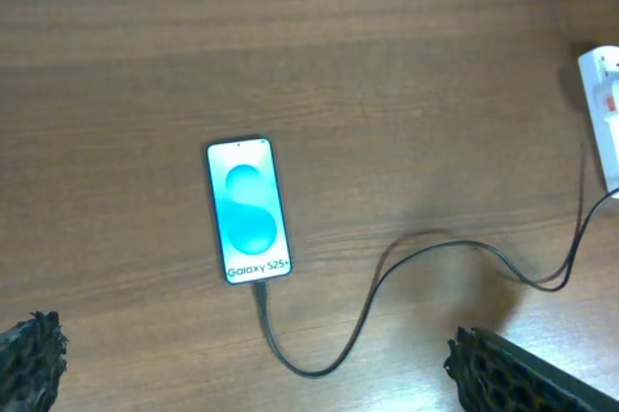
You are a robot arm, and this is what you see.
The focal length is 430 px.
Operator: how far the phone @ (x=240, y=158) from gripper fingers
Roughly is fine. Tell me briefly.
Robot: Something like 40 cm.
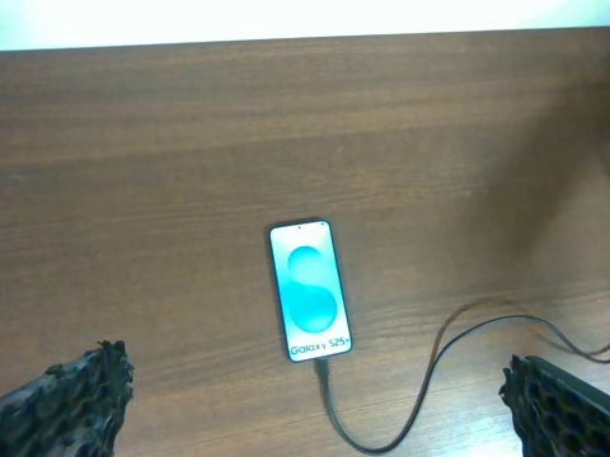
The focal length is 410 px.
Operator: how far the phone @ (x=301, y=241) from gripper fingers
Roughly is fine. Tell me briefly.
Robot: Something like 40 cm.
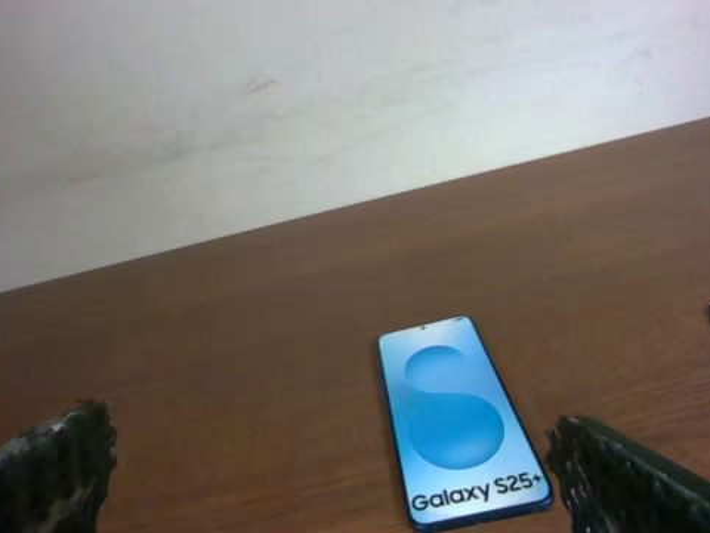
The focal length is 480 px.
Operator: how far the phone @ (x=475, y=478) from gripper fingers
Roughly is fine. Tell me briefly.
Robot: Something like 19 cm.
